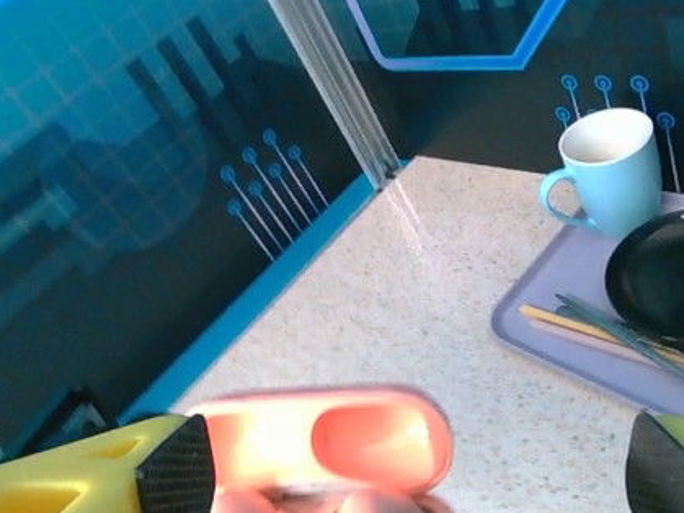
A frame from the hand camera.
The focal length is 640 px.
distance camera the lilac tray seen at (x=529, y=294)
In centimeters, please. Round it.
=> 59 cm.
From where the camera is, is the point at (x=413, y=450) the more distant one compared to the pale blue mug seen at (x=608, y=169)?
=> Nope.
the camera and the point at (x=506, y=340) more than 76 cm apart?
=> Nope.
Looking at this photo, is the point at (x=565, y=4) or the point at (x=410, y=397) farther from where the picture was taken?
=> The point at (x=565, y=4).
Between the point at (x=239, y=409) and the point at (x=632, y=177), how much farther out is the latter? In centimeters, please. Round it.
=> 39 cm.
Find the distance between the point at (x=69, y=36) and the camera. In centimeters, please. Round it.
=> 66 cm.
